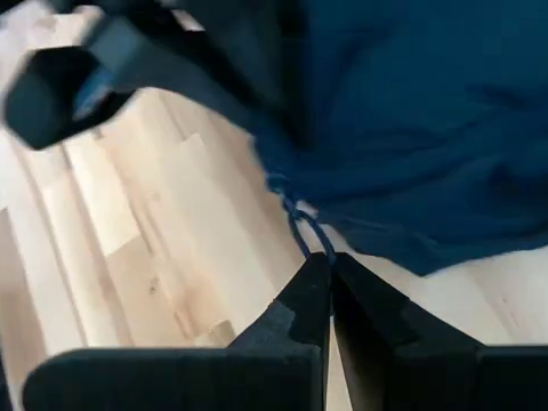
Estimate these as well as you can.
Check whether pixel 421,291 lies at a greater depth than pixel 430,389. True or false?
True
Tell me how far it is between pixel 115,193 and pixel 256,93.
26.0 cm
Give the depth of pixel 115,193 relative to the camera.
36.7 cm
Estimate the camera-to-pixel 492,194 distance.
24.0 cm
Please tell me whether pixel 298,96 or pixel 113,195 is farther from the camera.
Pixel 113,195
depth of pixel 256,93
15.5 cm
